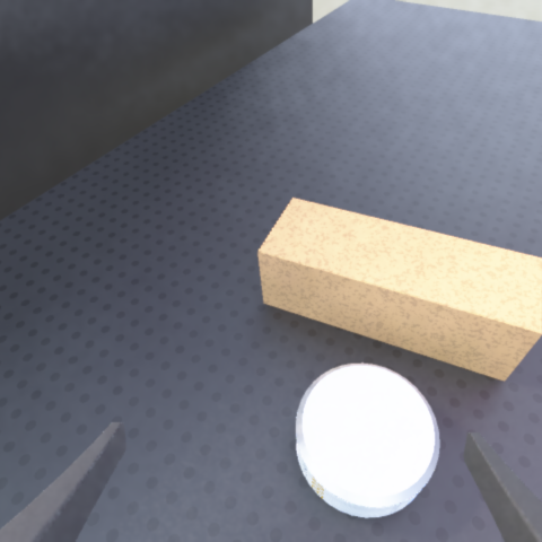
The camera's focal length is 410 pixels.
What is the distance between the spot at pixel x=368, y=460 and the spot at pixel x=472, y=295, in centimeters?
Approximately 12.4cm
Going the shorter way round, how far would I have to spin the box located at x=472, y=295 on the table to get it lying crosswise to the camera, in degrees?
Approximately 24°
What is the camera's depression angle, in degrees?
Approximately 48°
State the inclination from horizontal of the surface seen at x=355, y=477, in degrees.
Approximately 0°
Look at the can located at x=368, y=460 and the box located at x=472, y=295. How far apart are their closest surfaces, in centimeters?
Approximately 3.9cm
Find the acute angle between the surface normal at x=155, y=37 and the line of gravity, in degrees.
Approximately 90°
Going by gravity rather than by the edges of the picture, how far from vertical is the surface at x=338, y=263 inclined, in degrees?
Approximately 90°
